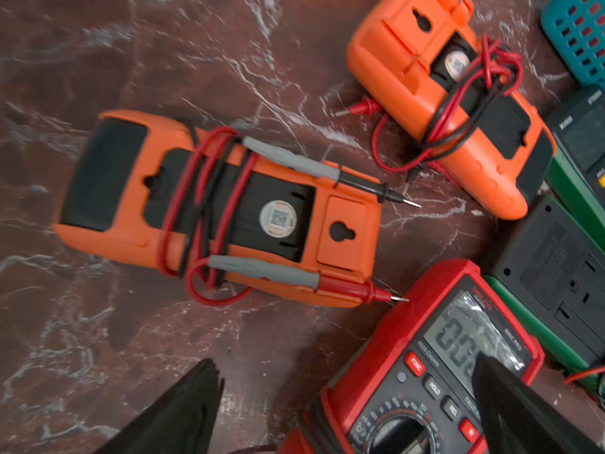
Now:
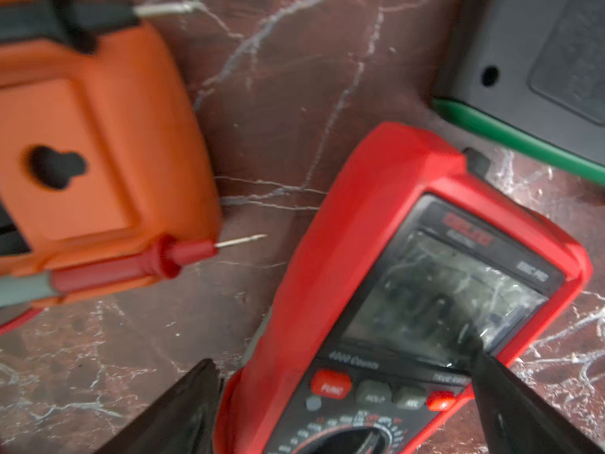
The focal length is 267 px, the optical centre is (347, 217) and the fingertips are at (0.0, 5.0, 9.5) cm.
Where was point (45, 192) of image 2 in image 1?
[331, 239]
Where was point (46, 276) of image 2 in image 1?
[318, 275]
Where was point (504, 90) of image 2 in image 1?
[511, 279]
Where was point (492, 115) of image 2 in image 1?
[507, 288]
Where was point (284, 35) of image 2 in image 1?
[417, 222]
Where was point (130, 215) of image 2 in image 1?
[358, 265]
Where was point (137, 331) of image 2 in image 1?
[235, 359]
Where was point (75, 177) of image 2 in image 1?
[347, 239]
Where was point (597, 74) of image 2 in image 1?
[544, 287]
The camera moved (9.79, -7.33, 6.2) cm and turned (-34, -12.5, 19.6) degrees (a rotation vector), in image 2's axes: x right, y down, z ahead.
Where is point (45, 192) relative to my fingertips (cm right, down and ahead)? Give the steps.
In image 1: (331, 239)
Lens distortion: small
Without the rotation = (331, 239) rotated by (34, 12.5, -19.6) degrees = (371, 63)
Shift in x = 371 - 45 = 326 px
Pixels from centre = 371 - 347 = 24 px
Depth = (focal length * move right - pixels from centre * move ahead) / shift = (267 * 9.79 - 24 * 6.2) / 326 = (2613.93 - 148.8) / 326 = 2465.13 / 326 = 7.6 cm
Right of the camera = (x - centre x) * depth / focal length = (45 - 347) * 7.6 / 267 = -8.6 cm
Down from the camera = (y - centre y) * depth / focal length = (192 - 217) * 7.6 / 267 = -0.7 cm
Offset = (right, down, depth) - fingertips = (-8.6, -0.7, 7.6) - (0.0, 5.0, 9.5) = (-8.6, -5.7, -1.9) cm
If I closed now, would that point be between the fingertips? no
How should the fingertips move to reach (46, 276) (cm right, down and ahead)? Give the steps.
In image 1: (318, 275)
Lens distortion: small
Without the rotation = (318, 275) rotated by (34, 12.5, -19.6) degrees = (371, 109)
Shift in x = 371 - 46 = 325 px
Pixels from centre = 371 - 347 = 24 px
Depth = (focal length * move right - pixels from centre * move ahead) / shift = (267 * 9.79 - 24 * 6.2) / 325 = (2613.93 - 148.8) / 325 = 2465.13 / 325 = 7.6 cm
Right of the camera = (x - centre x) * depth / focal length = (46 - 347) * 7.6 / 267 = -8.6 cm
Down from the camera = (y - centre y) * depth / focal length = (276 - 217) * 7.6 / 267 = 1.7 cm
Offset = (right, down, depth) - fingertips = (-8.6, 1.7, 7.6) - (0.0, 5.0, 9.5) = (-8.6, -3.3, -1.9) cm
If I closed now, would that point be between the fingertips? no
